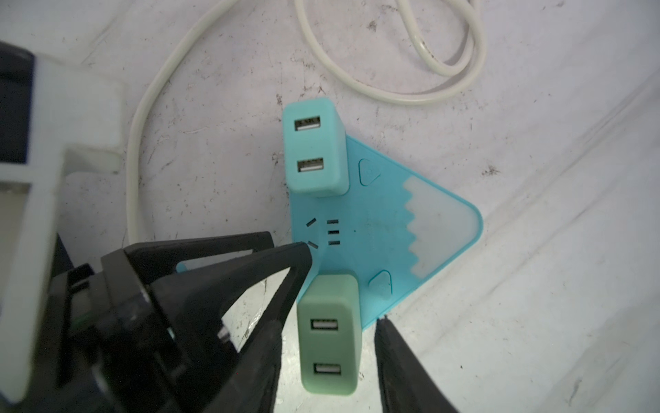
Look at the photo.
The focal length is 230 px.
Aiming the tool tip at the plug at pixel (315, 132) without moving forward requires 0.3 cm left and 6.5 cm up.
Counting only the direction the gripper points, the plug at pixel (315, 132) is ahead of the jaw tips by 4.6 cm.
